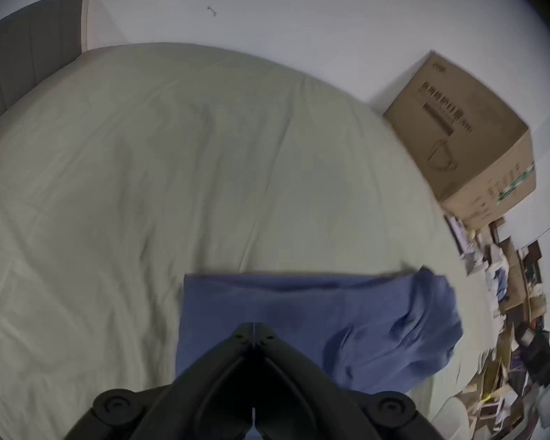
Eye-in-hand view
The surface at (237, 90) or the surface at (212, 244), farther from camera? surface at (237, 90)
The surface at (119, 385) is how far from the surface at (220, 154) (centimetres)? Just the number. 31
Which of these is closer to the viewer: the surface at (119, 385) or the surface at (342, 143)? surface at (119, 385)
